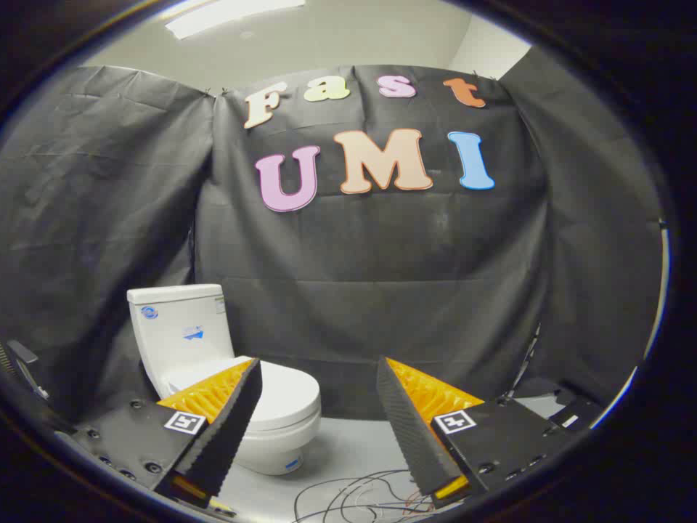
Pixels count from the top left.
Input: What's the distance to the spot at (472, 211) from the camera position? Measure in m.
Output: About 0.770 m from the camera.
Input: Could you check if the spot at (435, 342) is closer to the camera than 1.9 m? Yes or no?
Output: Yes
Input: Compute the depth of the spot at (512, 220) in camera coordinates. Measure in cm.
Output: The camera is 74.1 cm from the spot at (512, 220).
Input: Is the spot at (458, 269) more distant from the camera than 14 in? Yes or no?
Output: Yes
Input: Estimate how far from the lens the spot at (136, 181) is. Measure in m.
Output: The camera is 0.623 m from the spot at (136, 181).
